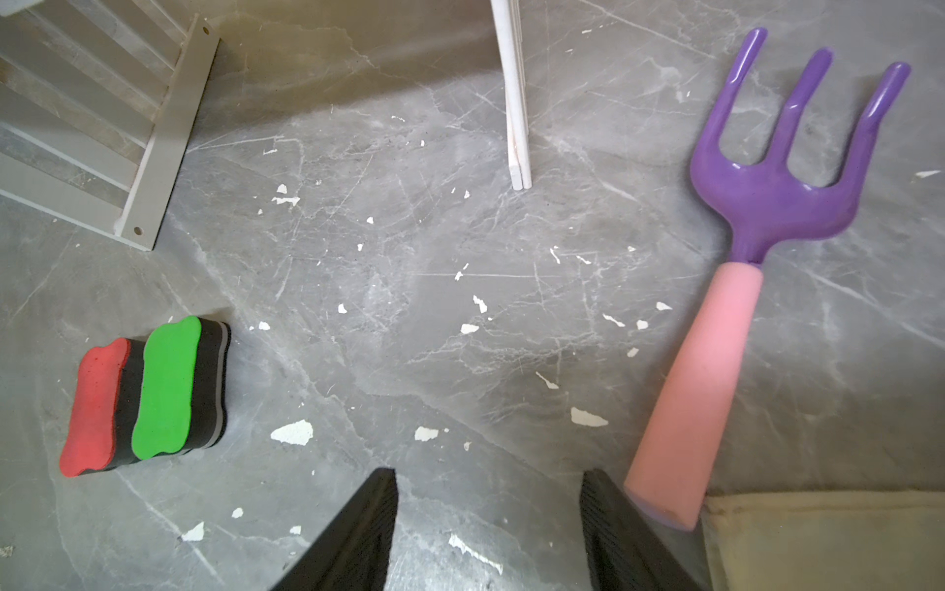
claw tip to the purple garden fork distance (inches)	6.7
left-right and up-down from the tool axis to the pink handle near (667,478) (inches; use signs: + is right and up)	[2.7, -1.0]
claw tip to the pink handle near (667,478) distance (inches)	3.0
